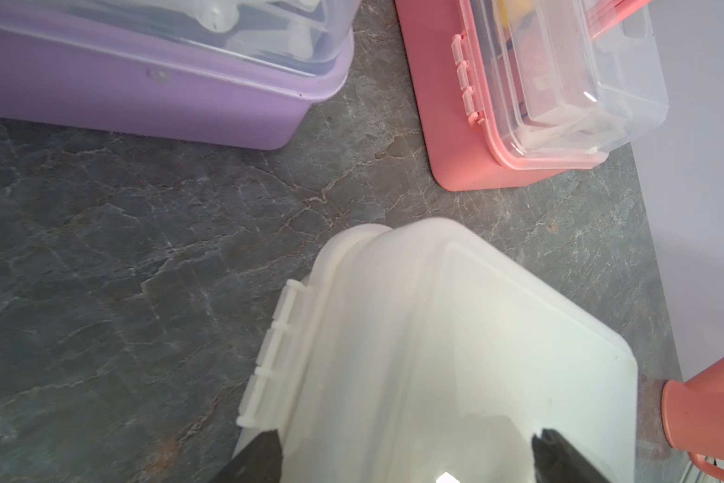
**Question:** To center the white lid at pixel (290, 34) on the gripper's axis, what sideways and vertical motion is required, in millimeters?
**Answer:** 42 millimeters to the left and 110 millimeters up.

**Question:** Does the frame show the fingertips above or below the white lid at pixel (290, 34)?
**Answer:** Below.

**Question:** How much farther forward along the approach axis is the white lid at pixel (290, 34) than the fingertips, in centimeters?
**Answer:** 8.1 centimeters.

